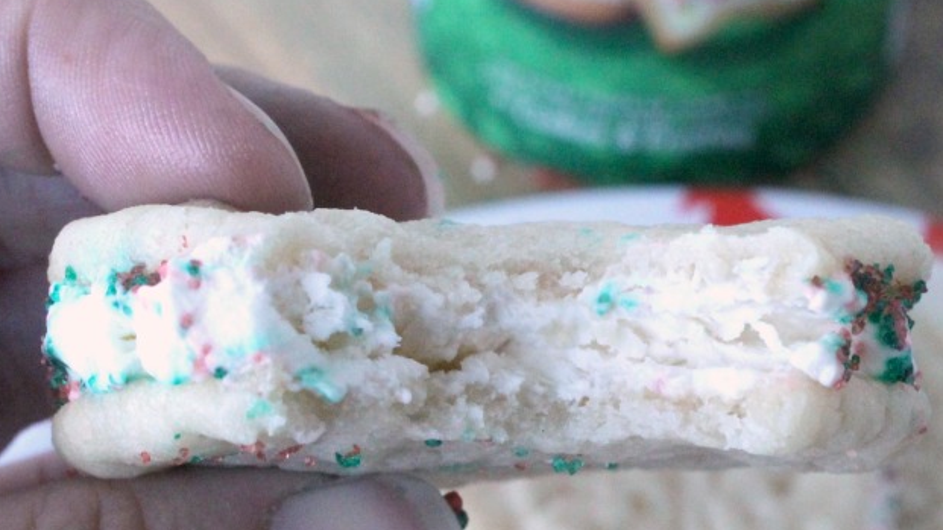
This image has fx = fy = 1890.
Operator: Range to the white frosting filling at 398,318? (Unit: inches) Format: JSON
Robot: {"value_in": 5.7}
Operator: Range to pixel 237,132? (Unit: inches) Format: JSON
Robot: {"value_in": 6.4}
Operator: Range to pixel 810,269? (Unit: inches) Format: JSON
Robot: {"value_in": 5.5}
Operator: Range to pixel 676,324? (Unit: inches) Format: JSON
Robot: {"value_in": 5.7}
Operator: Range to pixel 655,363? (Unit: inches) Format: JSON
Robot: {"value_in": 5.7}
